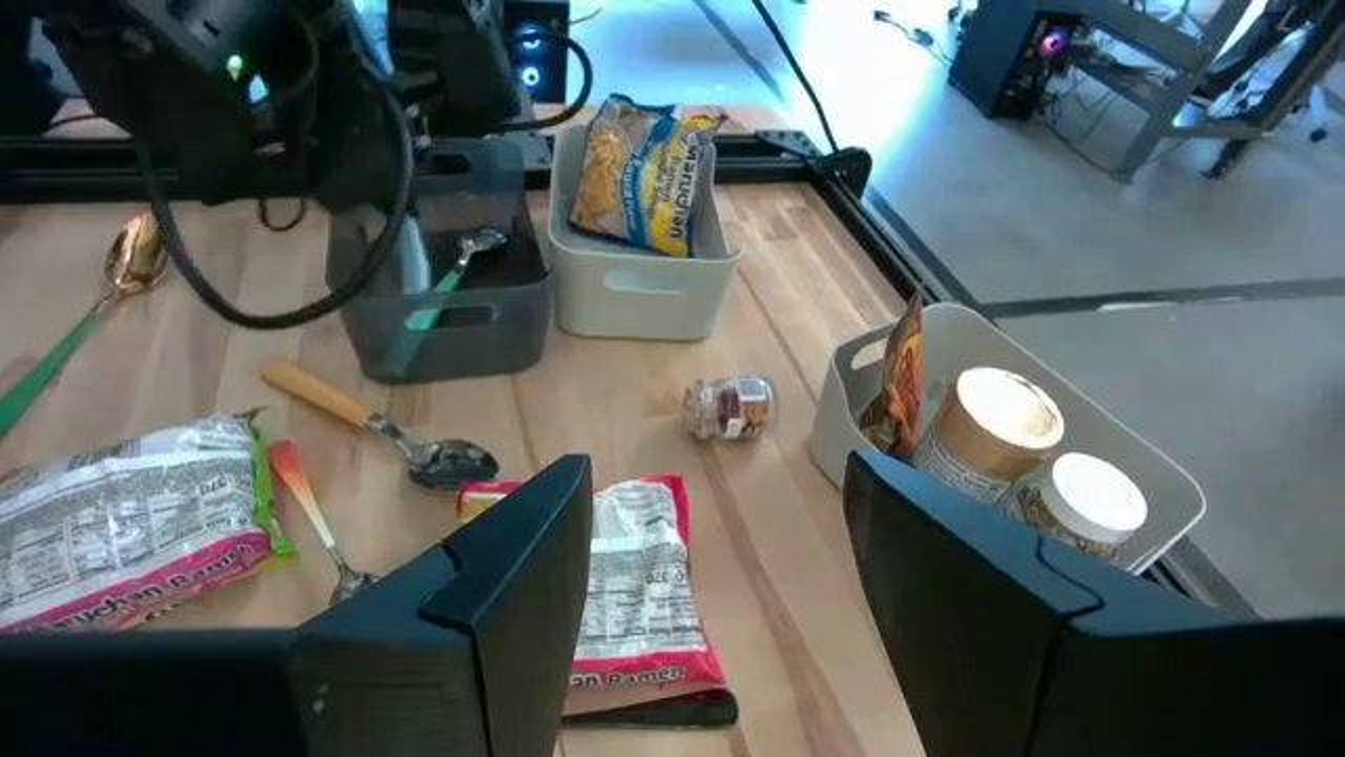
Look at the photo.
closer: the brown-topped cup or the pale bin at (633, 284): the brown-topped cup
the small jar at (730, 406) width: 57 millimetres
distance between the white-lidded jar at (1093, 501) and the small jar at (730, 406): 206 millimetres
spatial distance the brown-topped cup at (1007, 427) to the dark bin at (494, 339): 317 millimetres
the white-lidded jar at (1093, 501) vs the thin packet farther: the thin packet
